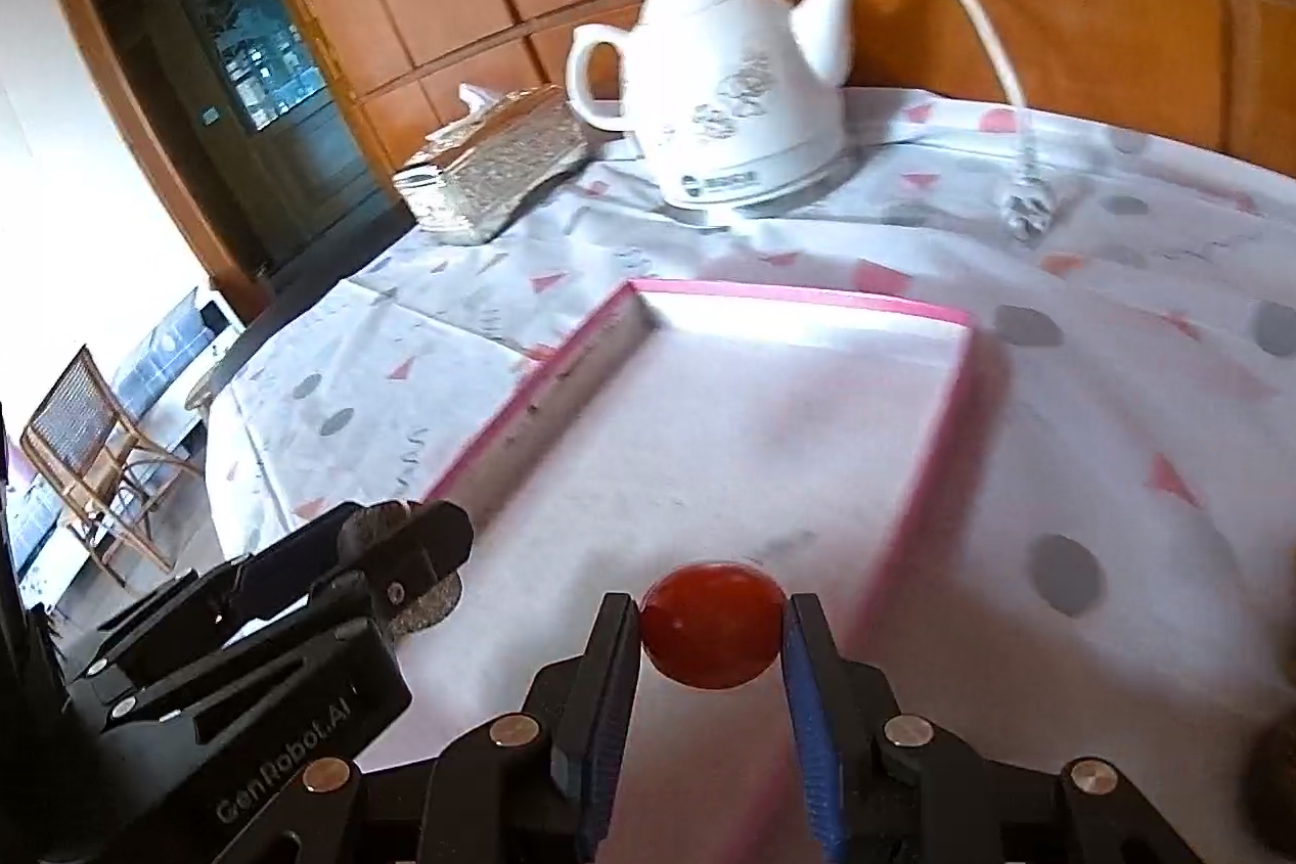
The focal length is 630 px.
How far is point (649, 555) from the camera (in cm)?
23.4
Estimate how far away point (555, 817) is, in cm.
6.5
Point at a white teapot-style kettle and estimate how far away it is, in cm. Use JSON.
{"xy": [730, 77], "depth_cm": 33.5}
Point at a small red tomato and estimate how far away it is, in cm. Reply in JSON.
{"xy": [708, 617], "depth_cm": 11.5}
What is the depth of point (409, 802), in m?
0.065
